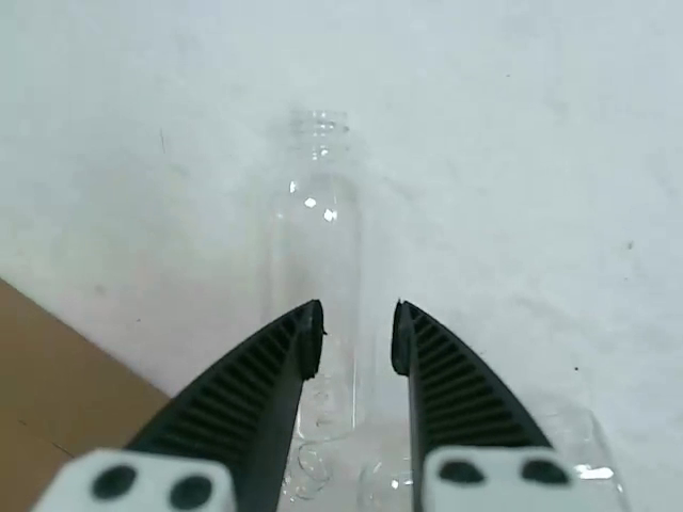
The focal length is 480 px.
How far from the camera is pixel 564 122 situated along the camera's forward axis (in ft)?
0.531

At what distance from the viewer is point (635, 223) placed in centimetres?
16.7

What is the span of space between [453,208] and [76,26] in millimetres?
155

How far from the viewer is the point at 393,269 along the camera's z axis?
188 millimetres

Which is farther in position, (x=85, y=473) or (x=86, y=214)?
(x=86, y=214)

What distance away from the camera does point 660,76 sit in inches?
5.99

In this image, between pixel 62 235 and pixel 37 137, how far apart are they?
4.1 cm

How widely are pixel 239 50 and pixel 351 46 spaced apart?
4.0cm

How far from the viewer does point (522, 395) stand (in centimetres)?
19.5

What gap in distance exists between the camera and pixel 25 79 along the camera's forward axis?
7.50 inches

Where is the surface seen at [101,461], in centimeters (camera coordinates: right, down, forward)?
(-3.7, 3.3, 7.6)

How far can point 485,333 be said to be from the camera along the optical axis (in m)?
0.189

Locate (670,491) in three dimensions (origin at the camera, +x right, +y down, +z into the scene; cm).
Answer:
(13.7, 9.9, 19.7)

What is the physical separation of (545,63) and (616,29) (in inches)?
0.86

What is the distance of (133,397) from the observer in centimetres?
21.4

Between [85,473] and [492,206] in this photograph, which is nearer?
[85,473]

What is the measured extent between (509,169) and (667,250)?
6.1 centimetres

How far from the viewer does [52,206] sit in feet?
0.677

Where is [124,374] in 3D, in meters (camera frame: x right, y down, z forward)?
(-0.096, 0.057, 0.221)

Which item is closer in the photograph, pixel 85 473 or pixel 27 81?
pixel 85 473

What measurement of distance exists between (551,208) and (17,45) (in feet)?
0.686
